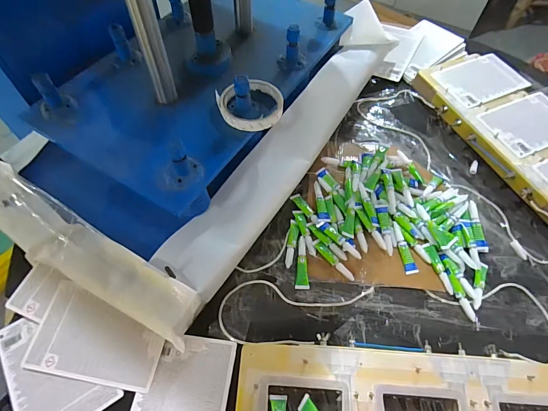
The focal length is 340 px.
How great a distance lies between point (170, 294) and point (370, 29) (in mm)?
579

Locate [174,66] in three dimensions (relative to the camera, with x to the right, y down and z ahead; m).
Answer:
(-0.153, -0.214, 0.520)

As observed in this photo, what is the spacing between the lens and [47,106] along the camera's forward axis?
0.469 metres

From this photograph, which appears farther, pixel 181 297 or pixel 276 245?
pixel 276 245

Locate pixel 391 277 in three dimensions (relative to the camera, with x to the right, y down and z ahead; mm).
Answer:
(177, 108, 509)

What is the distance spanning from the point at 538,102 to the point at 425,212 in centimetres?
36.5

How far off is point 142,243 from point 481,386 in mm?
452

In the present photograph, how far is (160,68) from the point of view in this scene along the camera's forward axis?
44.5 centimetres

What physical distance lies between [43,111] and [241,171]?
0.285 m

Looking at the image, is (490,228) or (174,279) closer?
(174,279)

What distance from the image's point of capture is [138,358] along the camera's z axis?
44.2cm

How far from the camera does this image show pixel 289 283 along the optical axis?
50.4 centimetres

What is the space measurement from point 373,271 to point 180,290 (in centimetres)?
28.3

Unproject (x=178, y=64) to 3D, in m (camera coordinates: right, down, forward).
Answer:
(-0.147, -0.218, 0.522)

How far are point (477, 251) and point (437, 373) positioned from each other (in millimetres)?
205

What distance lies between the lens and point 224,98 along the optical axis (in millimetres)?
483

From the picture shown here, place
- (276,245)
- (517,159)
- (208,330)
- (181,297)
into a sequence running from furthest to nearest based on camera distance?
(517,159), (276,245), (208,330), (181,297)

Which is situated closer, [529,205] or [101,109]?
[101,109]

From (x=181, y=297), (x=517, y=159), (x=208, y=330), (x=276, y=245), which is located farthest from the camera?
(x=517, y=159)

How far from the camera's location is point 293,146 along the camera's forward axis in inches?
20.79

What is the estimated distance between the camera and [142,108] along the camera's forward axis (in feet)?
1.585

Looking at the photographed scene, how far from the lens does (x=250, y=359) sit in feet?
1.374

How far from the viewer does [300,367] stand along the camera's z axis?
41.4cm
